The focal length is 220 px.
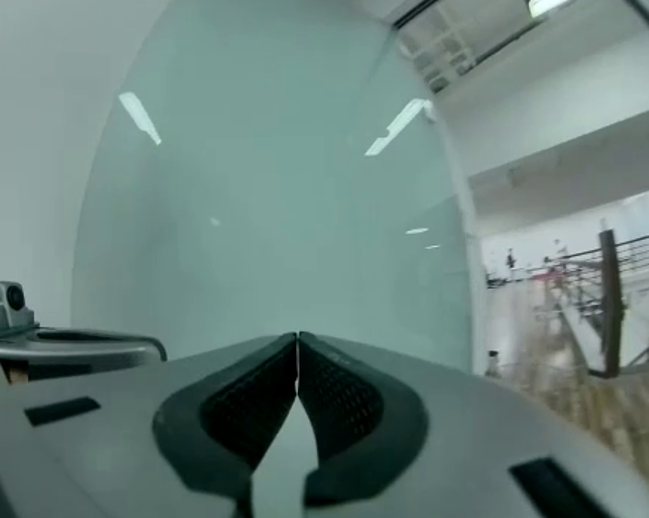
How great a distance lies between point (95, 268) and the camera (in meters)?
0.249

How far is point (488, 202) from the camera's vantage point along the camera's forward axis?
583 mm

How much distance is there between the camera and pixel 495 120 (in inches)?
20.42

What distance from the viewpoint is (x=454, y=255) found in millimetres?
656

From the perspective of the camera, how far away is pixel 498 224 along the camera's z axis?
0.568 meters

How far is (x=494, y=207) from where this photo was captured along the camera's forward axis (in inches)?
22.51
